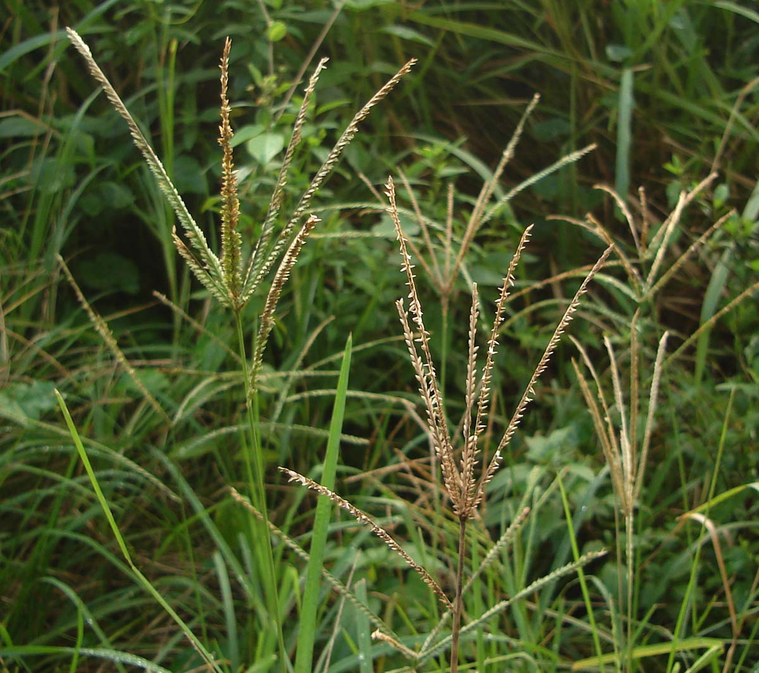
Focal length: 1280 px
[request] Length of the finger-like seed spike at (428, 365), in centimetres?
[reply] Around 10.0 cm
[request] Depth reading at the tall grass stalk at (249, 273), in centimetres?
[reply] Around 38.2 cm
[request] distance from the tall grass stalk at (249, 273) to the finger-like seed spike at (428, 365), in centimetres?
[reply] Around 6.1 cm
[request] the finger-like seed spike at (428, 365), width
Report lengths in centimetres.
[reply] Around 0.4 cm
